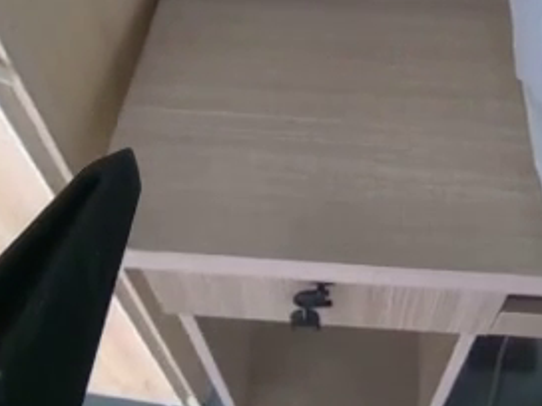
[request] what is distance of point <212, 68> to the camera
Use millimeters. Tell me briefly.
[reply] I'd estimate 567mm.
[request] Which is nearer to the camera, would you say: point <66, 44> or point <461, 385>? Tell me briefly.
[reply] Closer: point <66, 44>
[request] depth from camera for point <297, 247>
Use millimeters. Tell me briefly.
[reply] Looks like 464mm.
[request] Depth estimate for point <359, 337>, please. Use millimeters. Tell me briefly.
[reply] It's about 1037mm away.
